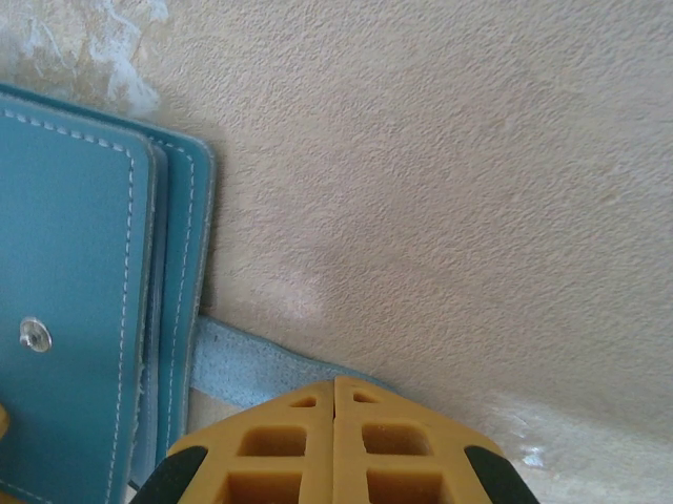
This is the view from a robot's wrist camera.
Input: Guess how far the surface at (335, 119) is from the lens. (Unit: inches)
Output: 3.0 in
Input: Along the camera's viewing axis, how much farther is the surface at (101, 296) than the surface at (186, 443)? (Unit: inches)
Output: 0.9 in
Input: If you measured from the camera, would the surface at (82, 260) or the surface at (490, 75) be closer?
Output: the surface at (490, 75)
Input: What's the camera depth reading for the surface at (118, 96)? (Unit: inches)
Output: 3.4 in
